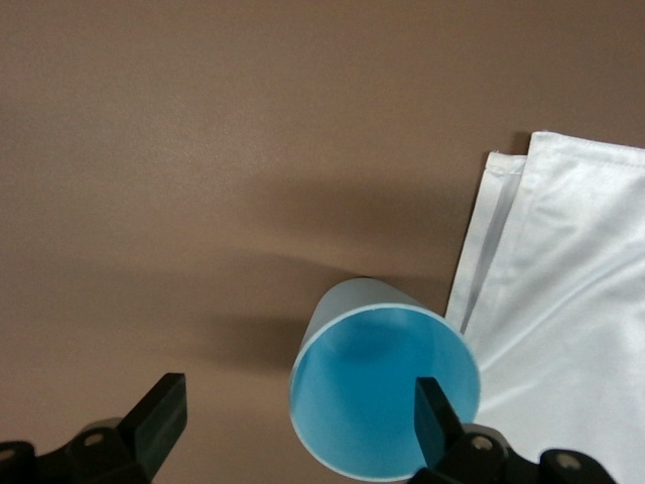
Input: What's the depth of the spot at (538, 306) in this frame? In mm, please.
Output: 233 mm
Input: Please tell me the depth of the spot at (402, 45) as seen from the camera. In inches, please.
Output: 8.3 in
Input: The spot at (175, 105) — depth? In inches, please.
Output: 8.3 in
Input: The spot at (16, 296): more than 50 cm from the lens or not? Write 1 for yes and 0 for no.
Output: 0
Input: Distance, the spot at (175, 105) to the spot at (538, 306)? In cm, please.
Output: 23.9 cm
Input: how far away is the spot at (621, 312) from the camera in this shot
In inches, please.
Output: 9.3 in
